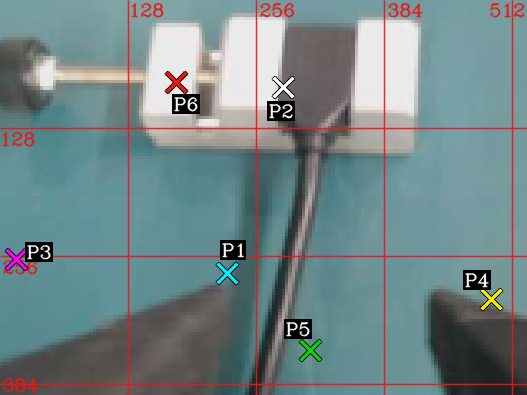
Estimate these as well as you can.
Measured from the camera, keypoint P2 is 220 millimetres away.
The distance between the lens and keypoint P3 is 229 millimetres.
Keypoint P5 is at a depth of 214 millimetres.
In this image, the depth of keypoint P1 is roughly 224 millimetres.
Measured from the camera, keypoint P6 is 226 millimetres away.
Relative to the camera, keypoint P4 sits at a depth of 216 millimetres.
